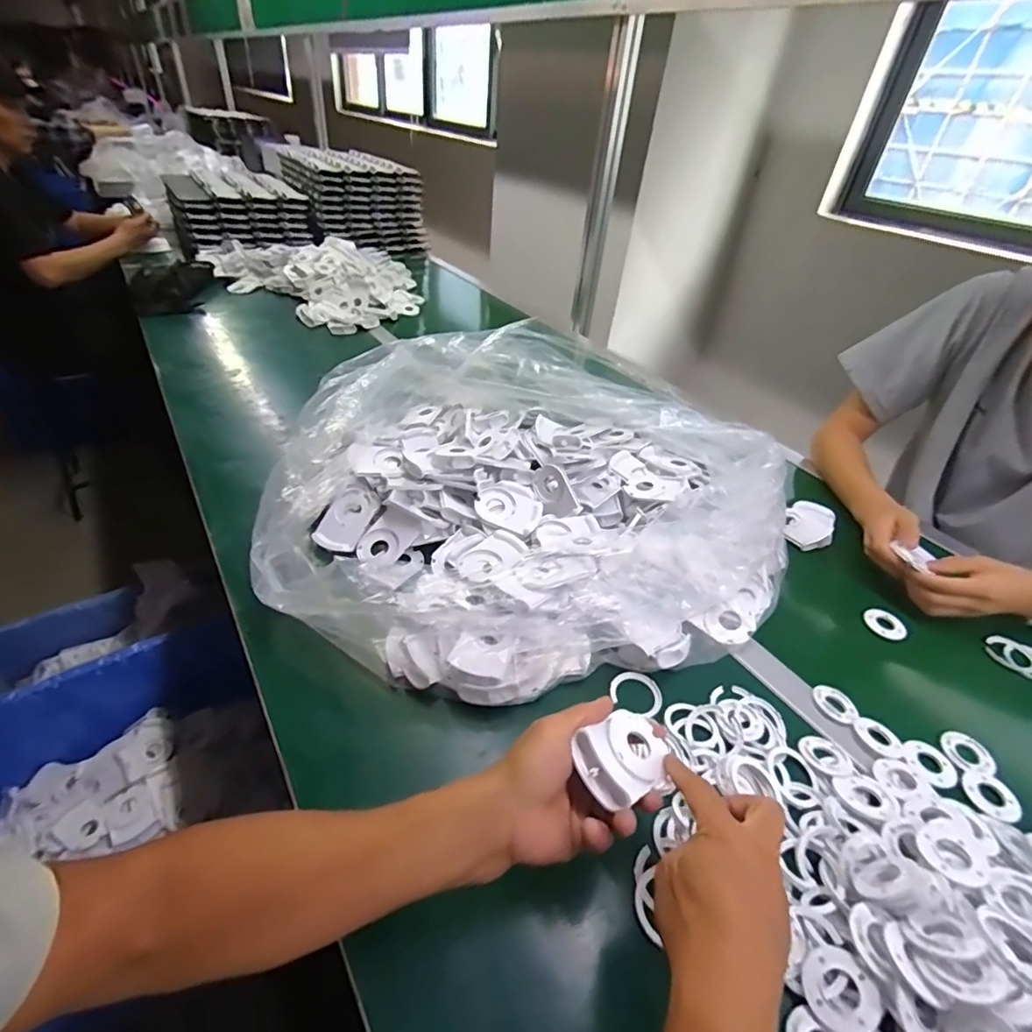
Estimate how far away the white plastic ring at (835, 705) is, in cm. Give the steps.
Edge pixels: (813, 687), (855, 720)
Actual size ≈ 5.6 cm
Size in the image = √((855 − 813)² + (720 − 687)²) = 53 px
Focal length ≈ 520 px
Distance = focal length × actual size ÷ size in the image = 520 × 5.6 ÷ 53 = 54.9 cm
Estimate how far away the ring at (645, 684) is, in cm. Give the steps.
Edge pixels: (610, 682), (663, 703)
Actual size ≈ 5.8 cm
Size in the image = √((663 − 610)² + (703 − 682)²) = 57 px
Distance = focal length × actual size ÷ size in the image = 520 × 5.8 ÷ 57 = 52.9 cm
